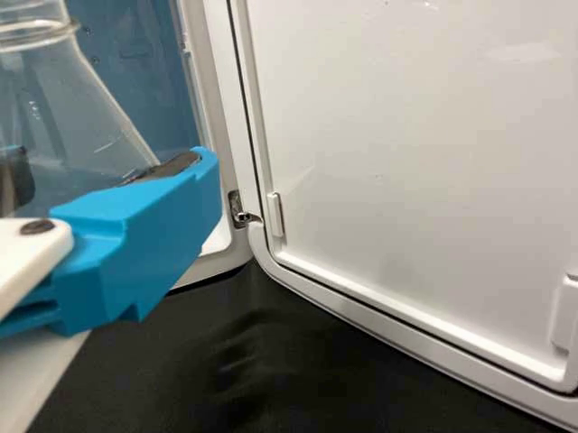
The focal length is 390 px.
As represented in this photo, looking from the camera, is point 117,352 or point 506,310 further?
point 117,352

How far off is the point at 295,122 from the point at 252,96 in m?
0.038

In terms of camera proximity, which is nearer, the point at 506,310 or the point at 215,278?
the point at 506,310

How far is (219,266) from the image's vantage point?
0.344 meters

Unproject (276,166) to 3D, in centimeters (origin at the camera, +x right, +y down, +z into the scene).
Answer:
(-0.6, -3.5, 27.1)

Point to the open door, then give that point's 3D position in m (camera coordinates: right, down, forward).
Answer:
[406, 163], at (0.060, -0.027, 0.195)

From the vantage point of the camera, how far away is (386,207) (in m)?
0.214

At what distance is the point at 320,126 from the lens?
0.748ft

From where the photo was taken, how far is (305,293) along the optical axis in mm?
291

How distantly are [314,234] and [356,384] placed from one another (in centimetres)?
9.6

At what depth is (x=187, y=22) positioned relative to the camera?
270 millimetres

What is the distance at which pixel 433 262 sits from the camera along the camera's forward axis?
204 mm

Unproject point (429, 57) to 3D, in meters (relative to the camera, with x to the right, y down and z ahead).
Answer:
(0.061, -0.068, 0.168)

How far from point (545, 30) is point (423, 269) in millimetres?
120

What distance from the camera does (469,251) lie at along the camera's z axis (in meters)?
0.187

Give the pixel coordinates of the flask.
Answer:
(62,99)

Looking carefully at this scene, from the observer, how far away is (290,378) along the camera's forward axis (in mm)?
239

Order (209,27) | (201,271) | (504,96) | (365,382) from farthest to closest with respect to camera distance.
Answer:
1. (201,271)
2. (209,27)
3. (365,382)
4. (504,96)

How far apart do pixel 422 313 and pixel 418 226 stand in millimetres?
53
